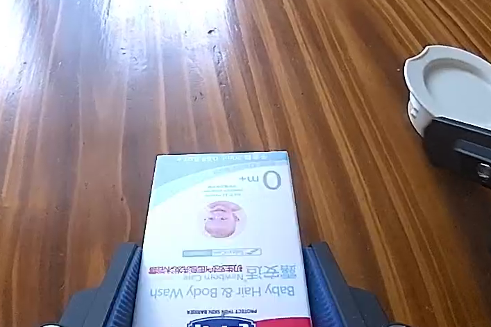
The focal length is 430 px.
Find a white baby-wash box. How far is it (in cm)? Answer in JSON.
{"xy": [220, 311], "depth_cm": 10.1}
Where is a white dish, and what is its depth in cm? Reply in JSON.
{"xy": [452, 82], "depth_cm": 18.4}
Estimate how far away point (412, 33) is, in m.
0.246
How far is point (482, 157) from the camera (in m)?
0.128
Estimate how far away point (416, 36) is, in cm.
24.3
